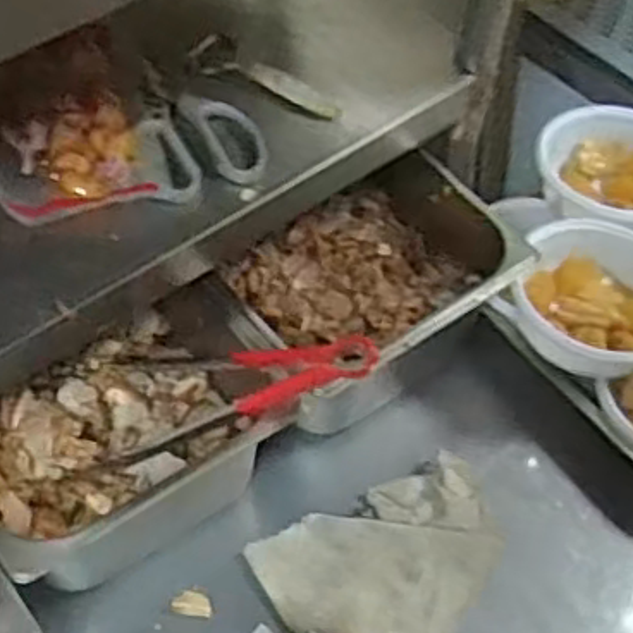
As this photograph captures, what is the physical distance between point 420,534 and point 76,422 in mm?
312

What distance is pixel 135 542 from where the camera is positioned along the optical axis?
818 mm

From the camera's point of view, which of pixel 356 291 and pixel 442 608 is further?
pixel 356 291

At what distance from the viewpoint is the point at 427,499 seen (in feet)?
2.830

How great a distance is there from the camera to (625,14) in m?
1.298

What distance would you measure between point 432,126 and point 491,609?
44.2 centimetres

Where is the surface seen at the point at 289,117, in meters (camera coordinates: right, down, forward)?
(-0.023, -0.165, 0.858)

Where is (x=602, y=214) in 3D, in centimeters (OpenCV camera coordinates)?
(28.8, -9.9, 100.3)

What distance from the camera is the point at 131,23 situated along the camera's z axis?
0.912m

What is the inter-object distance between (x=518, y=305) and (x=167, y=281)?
346 millimetres

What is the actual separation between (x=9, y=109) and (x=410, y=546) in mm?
483

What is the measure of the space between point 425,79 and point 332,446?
13.51 inches

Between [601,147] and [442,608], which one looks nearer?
[442,608]

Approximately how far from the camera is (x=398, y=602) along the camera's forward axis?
0.792m

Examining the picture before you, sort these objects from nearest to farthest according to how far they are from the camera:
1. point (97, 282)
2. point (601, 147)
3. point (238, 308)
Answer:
1. point (97, 282)
2. point (238, 308)
3. point (601, 147)

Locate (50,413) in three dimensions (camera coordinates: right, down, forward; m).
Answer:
(-0.228, 0.084, 0.827)

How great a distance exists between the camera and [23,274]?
0.746 m

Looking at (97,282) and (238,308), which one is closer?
(97,282)

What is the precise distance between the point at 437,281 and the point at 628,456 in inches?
9.65

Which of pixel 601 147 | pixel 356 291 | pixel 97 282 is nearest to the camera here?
pixel 97 282

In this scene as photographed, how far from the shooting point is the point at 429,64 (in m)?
0.918

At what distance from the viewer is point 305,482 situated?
3.051 feet

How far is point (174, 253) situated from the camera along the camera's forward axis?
76.3 centimetres
